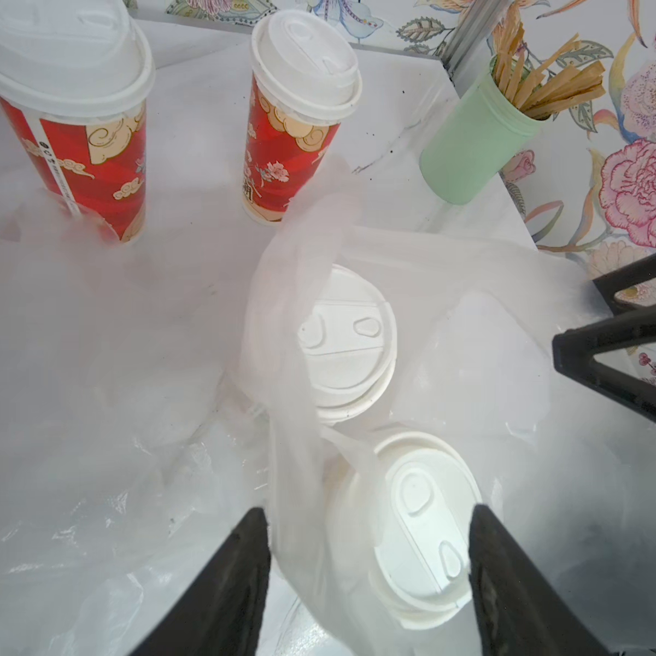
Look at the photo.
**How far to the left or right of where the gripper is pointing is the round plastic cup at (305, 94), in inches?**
left 2 inches

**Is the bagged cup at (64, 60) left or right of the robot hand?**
left

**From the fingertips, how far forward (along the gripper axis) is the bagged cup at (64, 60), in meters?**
0.16 meters

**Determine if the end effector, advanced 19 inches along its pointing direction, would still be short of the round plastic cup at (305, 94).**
no

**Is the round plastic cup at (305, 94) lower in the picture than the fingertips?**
no

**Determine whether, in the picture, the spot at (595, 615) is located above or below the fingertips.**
below

